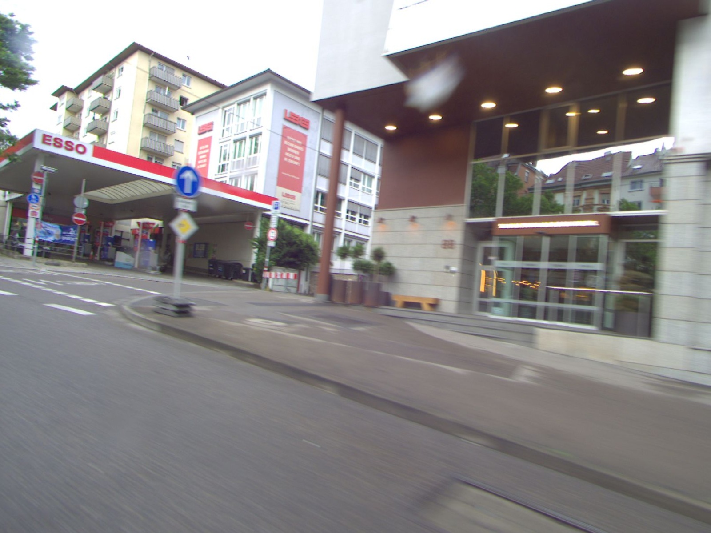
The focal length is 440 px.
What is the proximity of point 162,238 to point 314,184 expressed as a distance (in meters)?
17.0

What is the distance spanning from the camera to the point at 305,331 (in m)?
8.78

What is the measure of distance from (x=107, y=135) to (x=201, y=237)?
28059 millimetres

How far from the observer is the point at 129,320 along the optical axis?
8.70 meters

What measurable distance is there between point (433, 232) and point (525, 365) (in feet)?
26.7

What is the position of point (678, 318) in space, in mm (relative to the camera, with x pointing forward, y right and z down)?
(8419, 6427, 1001)

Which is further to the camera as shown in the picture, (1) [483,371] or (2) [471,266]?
(2) [471,266]

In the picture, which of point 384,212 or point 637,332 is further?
point 384,212

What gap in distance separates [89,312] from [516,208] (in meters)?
53.1

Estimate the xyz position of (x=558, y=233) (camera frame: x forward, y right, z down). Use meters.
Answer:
(12.19, 5.76, -0.91)

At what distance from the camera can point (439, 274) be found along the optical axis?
49.7 feet

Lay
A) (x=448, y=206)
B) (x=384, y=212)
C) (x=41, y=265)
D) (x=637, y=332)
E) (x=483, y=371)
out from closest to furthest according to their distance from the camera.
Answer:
(x=483, y=371), (x=637, y=332), (x=448, y=206), (x=384, y=212), (x=41, y=265)

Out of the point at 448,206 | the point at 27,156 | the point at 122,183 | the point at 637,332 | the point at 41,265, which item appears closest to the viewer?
the point at 637,332

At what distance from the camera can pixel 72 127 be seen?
66.7m

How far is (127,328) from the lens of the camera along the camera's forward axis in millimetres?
8000

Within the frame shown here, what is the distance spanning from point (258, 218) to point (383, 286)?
779 inches

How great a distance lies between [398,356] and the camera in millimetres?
7337

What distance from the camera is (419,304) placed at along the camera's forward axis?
15.6 metres

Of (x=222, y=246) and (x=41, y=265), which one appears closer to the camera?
(x=41, y=265)

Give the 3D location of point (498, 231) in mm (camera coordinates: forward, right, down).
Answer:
(13449, 4450, -1060)

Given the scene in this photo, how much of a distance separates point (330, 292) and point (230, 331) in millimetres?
7156

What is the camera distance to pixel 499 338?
34.2 ft

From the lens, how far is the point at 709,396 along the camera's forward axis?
6.77 meters
